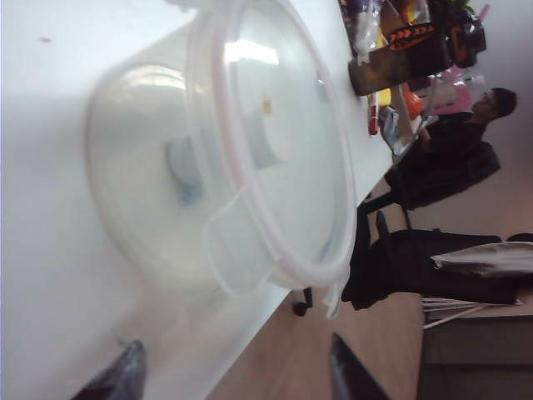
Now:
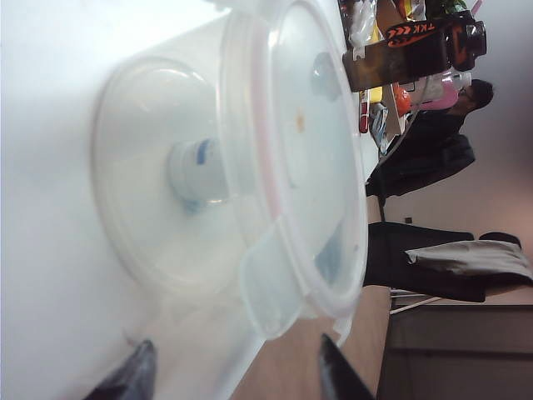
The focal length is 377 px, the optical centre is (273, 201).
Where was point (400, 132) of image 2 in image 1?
[413, 134]
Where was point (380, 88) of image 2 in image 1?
[387, 92]
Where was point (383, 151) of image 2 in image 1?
[397, 153]
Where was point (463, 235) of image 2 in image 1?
[490, 238]
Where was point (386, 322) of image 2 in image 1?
[419, 337]
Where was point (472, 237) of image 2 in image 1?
[499, 240]
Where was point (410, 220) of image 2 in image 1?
[438, 230]
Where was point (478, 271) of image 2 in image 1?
[507, 273]
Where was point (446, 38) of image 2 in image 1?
[446, 38]
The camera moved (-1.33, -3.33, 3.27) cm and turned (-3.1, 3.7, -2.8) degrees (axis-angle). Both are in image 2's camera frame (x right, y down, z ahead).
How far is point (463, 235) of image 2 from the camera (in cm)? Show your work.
Same point in image 1: (490, 238)
Lens distortion: small
With the camera's turn undone = (490, 238) rotated by (3.1, -3.7, 2.8) degrees = (456, 226)
Disparity in y = 226 - 235 = -9 px, too small to triangulate
Depth by eye ~ 159.5 cm
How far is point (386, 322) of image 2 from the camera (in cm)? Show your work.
Same point in image 1: (419, 337)
Lens distortion: small
With the camera's turn undone = (419, 337) rotated by (3.1, -3.7, 2.8) degrees = (383, 318)
Disparity in y = 318 - 322 = -4 px, too small to triangulate
Depth by eye ~ 421.4 cm
